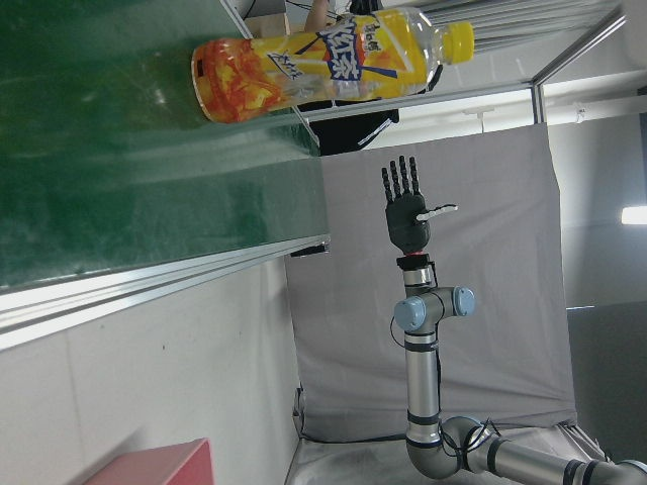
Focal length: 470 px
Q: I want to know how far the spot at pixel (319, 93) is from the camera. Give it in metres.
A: 0.40 metres
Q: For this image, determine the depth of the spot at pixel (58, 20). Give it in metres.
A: 0.19 metres
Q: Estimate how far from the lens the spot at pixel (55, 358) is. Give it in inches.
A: 18 inches
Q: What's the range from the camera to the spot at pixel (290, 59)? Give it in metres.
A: 0.38 metres
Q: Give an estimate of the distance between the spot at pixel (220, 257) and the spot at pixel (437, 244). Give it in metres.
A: 1.30 metres
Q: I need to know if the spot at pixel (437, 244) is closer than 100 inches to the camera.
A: yes
